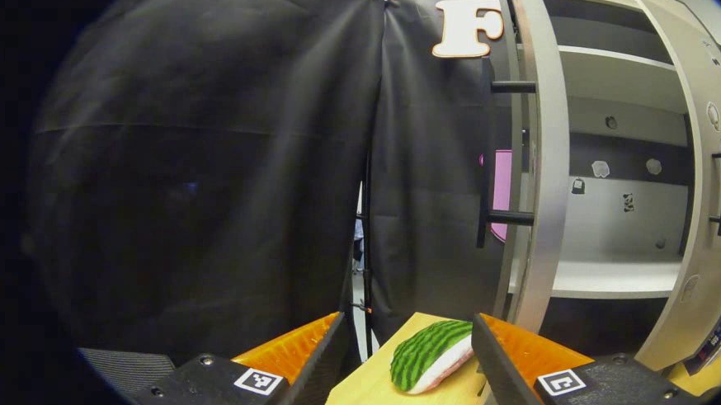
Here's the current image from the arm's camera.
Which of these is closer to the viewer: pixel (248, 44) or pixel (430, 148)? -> pixel (248, 44)
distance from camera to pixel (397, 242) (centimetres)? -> around 76.1 centimetres
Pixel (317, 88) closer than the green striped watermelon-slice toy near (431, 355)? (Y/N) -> N
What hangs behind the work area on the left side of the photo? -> A large black sheet or curtain hangs there.
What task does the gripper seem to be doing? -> Picking up or placing a toy
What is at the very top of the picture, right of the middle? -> It is a white cut-out letter F with an orange edge.
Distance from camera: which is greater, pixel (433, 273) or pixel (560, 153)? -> pixel (433, 273)
